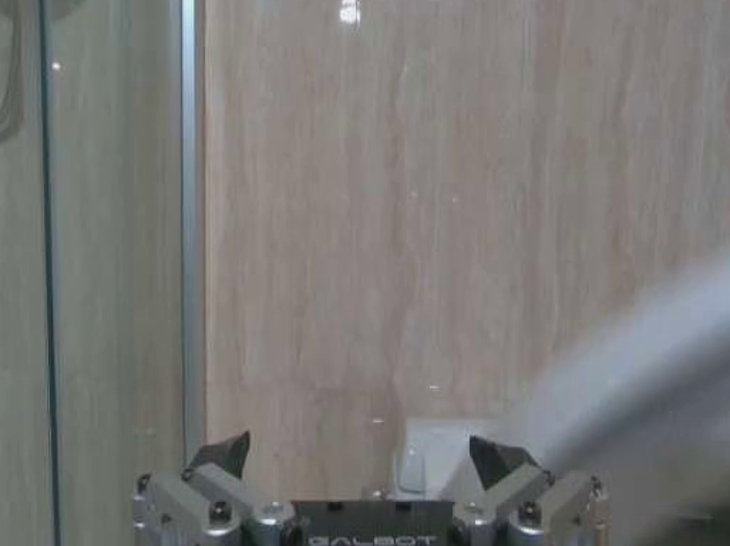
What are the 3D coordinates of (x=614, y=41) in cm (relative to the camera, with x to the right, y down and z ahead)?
(40.9, -28.5, 79.1)

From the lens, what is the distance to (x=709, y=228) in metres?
0.78

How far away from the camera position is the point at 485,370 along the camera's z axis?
2.512 ft

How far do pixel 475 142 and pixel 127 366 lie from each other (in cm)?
59.2

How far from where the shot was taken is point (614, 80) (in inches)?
31.18

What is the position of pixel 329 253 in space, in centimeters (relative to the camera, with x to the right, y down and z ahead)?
(-6.3, -2.3, 77.5)

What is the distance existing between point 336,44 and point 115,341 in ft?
1.64

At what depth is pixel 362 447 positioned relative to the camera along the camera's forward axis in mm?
754

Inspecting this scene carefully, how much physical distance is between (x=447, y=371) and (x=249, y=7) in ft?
1.88

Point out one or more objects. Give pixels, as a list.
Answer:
- glass shower door (40, 270)

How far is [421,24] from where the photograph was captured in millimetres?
795

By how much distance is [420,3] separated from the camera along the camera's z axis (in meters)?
0.80

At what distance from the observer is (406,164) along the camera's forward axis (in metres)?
0.78

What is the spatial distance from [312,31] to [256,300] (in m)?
0.36

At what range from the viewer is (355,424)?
29.77 inches
